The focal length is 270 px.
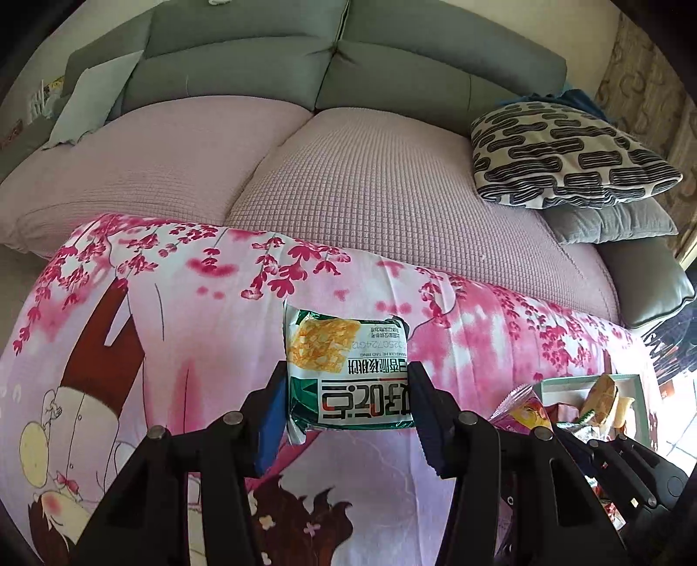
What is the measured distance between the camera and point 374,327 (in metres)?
0.124

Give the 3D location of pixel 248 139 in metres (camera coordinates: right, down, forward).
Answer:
(-0.187, -0.306, 0.418)

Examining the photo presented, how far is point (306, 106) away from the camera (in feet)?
2.006

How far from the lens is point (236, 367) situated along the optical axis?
17.5cm

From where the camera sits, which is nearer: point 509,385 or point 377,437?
point 377,437

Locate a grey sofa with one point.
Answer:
(330, 65)

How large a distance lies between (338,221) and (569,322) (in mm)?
324

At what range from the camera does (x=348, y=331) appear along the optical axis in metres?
0.121

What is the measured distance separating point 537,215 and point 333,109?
1.863 feet

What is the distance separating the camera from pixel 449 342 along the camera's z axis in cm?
21.9

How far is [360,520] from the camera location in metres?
0.132

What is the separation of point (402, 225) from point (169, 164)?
1.255ft

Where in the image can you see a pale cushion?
(96, 100)

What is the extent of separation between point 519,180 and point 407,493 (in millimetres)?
430

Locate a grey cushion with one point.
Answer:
(610, 222)

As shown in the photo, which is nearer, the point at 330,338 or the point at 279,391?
the point at 279,391

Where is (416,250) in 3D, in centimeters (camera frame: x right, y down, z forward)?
(7.8, -5.5, 29.1)

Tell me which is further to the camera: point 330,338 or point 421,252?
point 421,252

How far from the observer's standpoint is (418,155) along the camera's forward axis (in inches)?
15.93

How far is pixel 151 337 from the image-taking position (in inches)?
6.52

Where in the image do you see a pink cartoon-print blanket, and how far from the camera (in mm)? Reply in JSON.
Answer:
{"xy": [196, 327], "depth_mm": 182}
